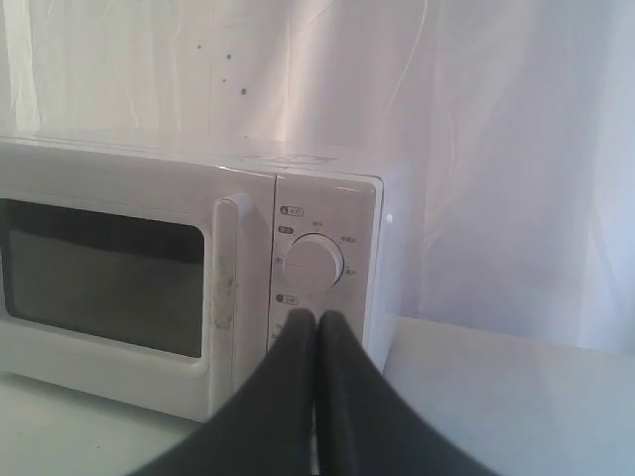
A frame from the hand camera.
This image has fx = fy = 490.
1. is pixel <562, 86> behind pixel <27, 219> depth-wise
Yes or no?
Yes.
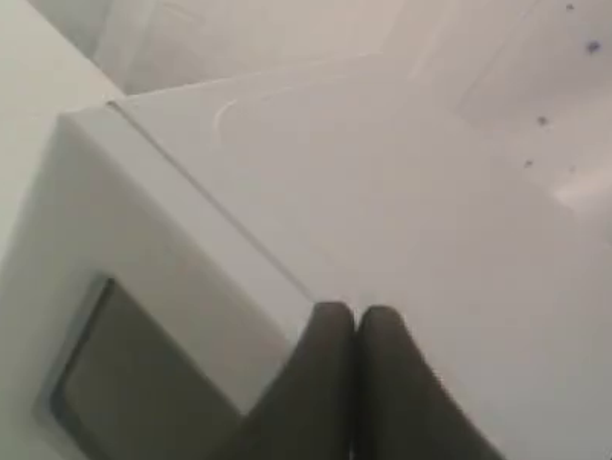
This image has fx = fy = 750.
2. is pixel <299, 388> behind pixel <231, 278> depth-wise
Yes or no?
No.
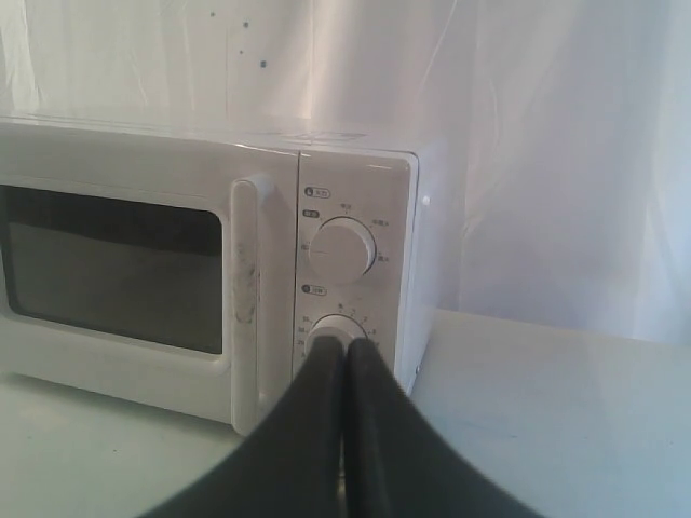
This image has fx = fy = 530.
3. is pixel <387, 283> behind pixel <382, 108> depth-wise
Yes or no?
No.
